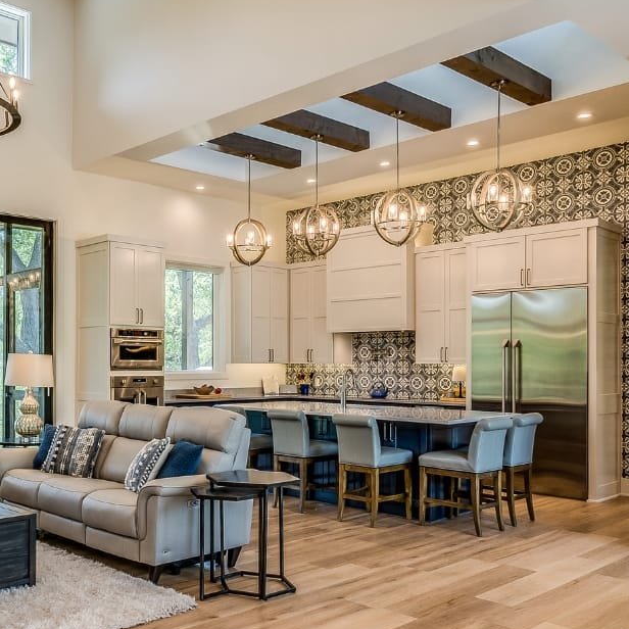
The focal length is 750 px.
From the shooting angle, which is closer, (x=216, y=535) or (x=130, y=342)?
(x=216, y=535)

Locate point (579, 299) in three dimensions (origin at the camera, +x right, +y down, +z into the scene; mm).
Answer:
(2430, -135, 6799)

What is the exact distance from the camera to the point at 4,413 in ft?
24.6

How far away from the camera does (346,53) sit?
17.3ft

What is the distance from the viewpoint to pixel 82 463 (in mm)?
5363

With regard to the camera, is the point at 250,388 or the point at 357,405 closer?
the point at 357,405

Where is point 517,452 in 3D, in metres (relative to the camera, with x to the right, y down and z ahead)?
(1.56, 1.06, 5.68)

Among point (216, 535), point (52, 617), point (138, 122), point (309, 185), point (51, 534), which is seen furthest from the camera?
point (309, 185)

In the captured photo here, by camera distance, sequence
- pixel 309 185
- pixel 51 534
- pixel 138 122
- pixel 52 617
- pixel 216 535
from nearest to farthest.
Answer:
pixel 52 617, pixel 216 535, pixel 51 534, pixel 138 122, pixel 309 185

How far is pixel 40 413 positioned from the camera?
7753mm

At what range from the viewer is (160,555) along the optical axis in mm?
4117

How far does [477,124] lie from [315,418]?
2.92 meters

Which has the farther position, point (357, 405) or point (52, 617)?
point (357, 405)

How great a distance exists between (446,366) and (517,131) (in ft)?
9.42

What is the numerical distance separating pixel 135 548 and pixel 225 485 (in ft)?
2.35

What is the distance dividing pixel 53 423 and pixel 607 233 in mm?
5837

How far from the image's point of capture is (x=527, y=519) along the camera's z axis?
594cm

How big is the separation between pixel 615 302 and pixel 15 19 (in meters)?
6.69

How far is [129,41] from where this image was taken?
24.4ft

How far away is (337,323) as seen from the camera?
9.07 metres

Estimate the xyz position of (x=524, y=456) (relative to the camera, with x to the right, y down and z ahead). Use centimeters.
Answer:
(164, 112, 578)

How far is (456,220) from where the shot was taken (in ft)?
27.8

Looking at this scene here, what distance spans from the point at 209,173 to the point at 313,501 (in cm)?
376
